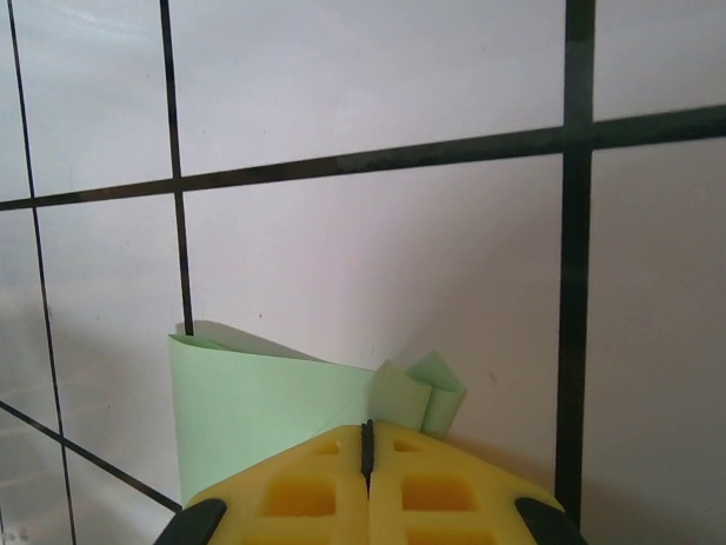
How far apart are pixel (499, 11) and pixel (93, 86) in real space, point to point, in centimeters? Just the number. 13.0
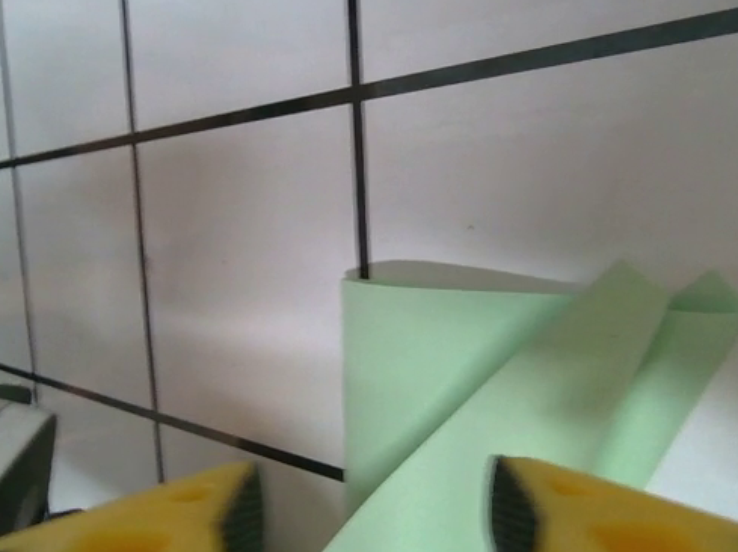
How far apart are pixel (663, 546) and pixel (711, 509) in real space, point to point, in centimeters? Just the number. 4.9
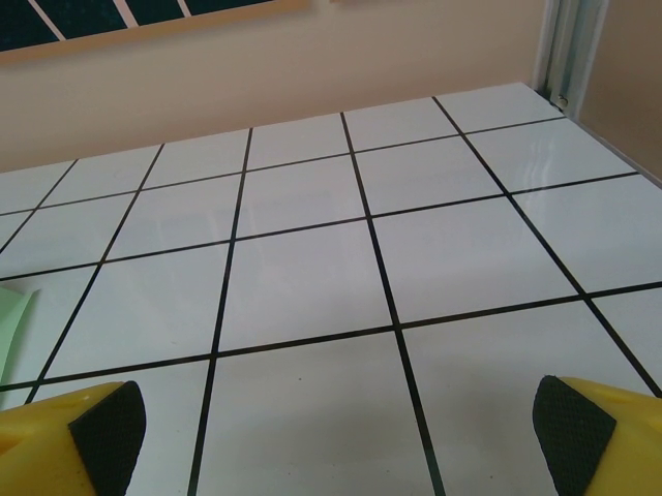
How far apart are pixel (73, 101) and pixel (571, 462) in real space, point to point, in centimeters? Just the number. 52.2
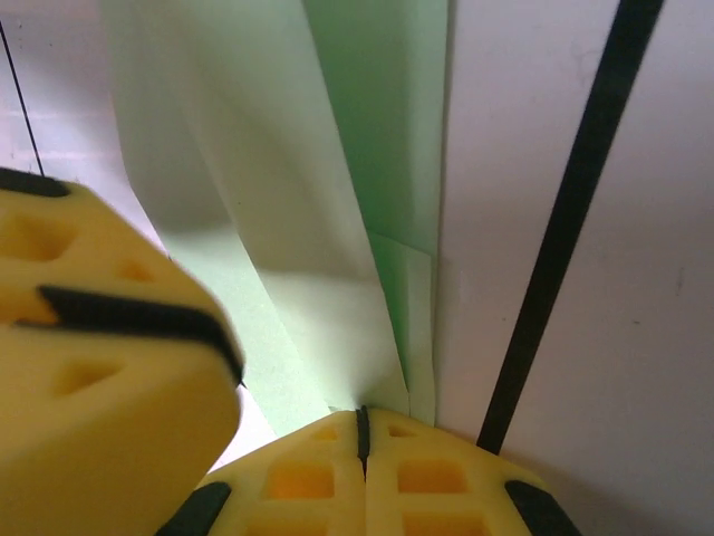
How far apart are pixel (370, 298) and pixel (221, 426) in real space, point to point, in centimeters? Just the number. 3.5
